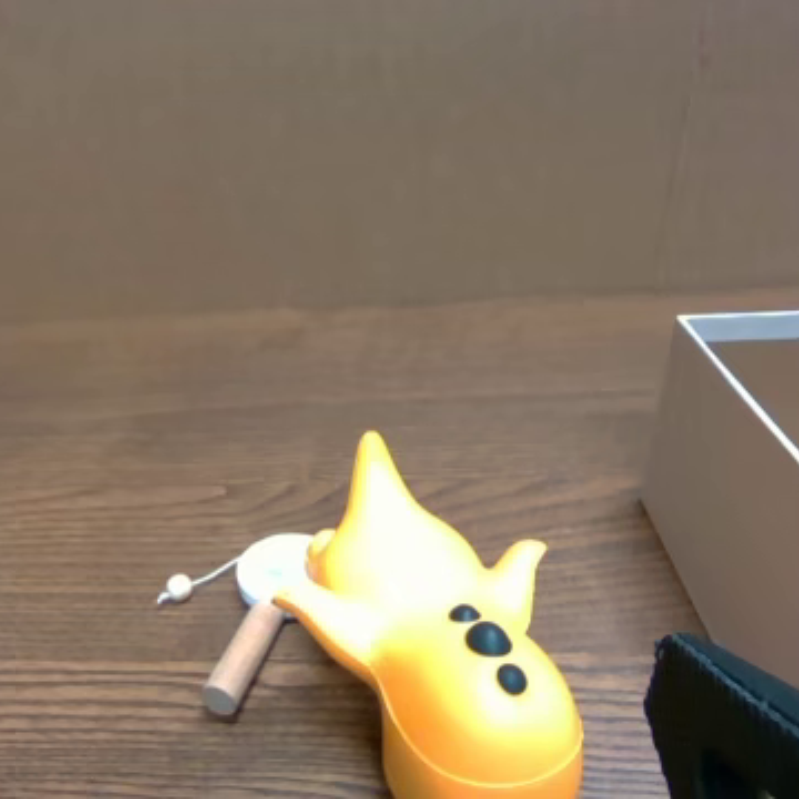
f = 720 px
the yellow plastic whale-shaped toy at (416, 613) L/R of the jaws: Right
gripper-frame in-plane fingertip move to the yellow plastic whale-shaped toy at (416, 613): 39 millimetres right / 98 millimetres down
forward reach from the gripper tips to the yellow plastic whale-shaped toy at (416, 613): 116 millimetres
